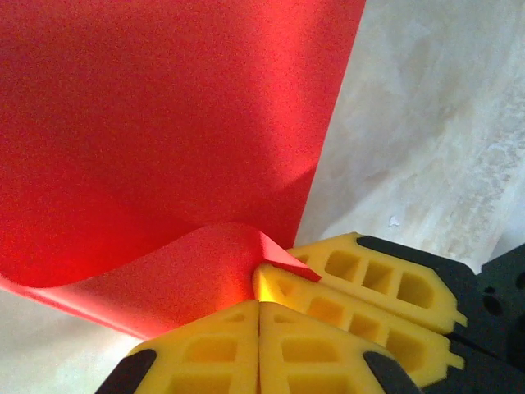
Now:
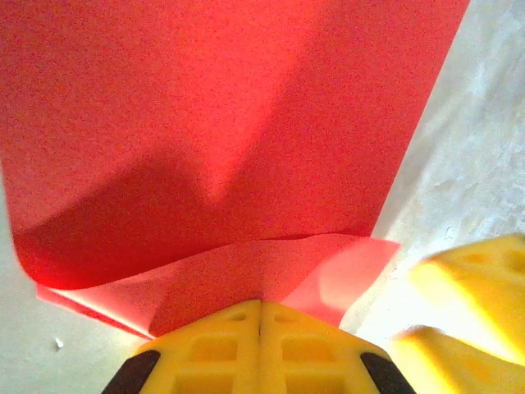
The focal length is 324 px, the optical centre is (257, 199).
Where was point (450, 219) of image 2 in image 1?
[392, 208]
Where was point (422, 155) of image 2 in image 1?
[346, 149]
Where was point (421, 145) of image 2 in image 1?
[343, 141]
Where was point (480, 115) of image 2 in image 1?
[404, 111]
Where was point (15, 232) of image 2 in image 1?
out of view
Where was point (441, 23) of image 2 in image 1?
[343, 32]
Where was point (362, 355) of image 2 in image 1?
on the gripper
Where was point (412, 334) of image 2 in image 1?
moved
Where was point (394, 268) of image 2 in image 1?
hidden
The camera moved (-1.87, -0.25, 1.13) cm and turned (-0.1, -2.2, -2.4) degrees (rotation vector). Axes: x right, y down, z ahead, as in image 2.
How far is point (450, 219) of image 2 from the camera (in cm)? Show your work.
In image 1: (392, 208)
Lens distortion: small
Without the rotation = (392, 208) rotated by (0.1, 2.2, 2.4) degrees = (406, 214)
Disparity in x = 406 - 450 = -44 px
Pixels from centre = 406 - 257 = 149 px
Depth = (focal length × move right - pixels from centre × move ahead) / disparity = (324 × (-1.87) - 149 × 1.13) / (-44) = (-605.88 - 168.37) / (-44) = -774.25 / (-44) = 17.6 cm
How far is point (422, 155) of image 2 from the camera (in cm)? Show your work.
In image 1: (346, 149)
Lens distortion: small
Without the rotation = (346, 149) rotated by (0.1, 2.2, 2.4) degrees = (362, 152)
Disparity in x = 362 - 422 = -60 px
Pixels from centre = 362 - 257 = 105 px
Depth = (focal length × move right - pixels from centre × move ahead) / disparity = (324 × (-1.87) - 105 × 1.13) / (-60) = (-605.88 - 118.65) / (-60) = -724.53 / (-60) = 12.1 cm
